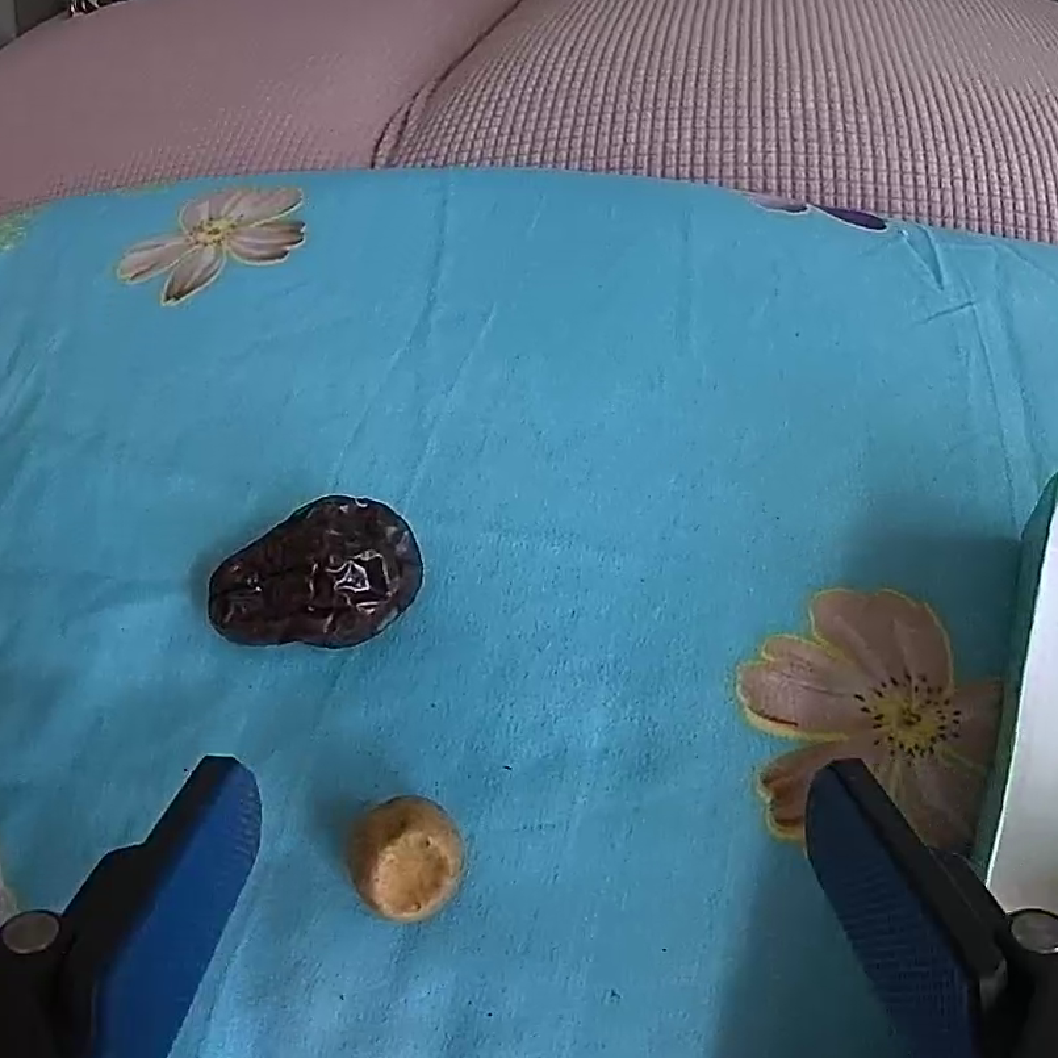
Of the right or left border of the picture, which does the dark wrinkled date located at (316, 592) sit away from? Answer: Right
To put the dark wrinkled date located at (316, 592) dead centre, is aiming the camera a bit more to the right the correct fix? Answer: No
